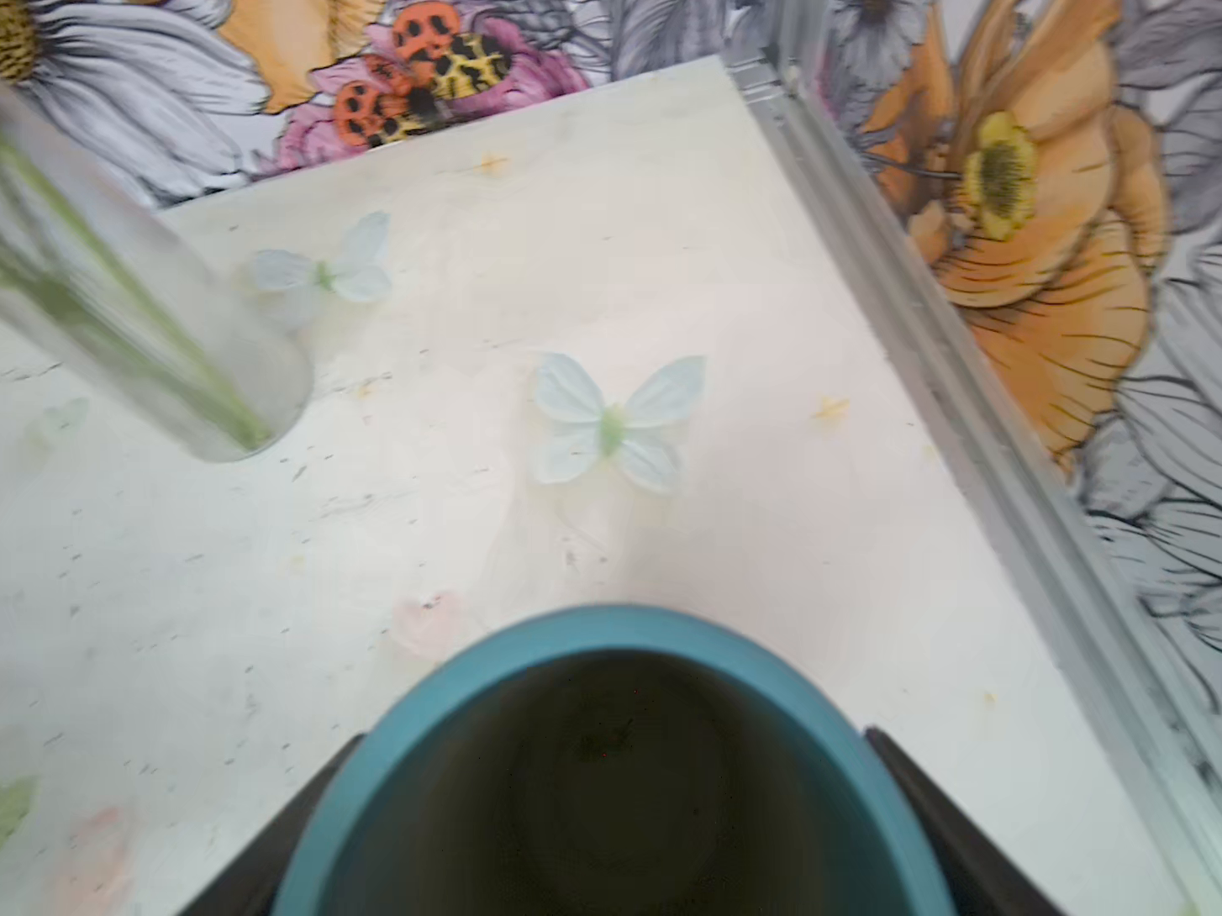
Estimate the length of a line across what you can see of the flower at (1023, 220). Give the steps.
Actual span ≈ 15.2 cm
Endpoints: (933, 275), (1156, 141)
Apparent span = √((1156 − 933)² + (275 − 141)²) = 260 px
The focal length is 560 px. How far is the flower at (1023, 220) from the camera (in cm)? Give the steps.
Depth = focal length × actual span ÷ apparent span = 560 × 15.2 ÷ 260 = 32.7 cm
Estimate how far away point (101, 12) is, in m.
0.37
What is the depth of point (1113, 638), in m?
0.30
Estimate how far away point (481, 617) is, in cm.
29.0
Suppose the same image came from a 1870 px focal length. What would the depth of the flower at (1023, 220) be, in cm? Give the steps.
Depth = focal length × actual span ÷ apparent span = 1870 × 15.2 ÷ 260 = 109.3 cm
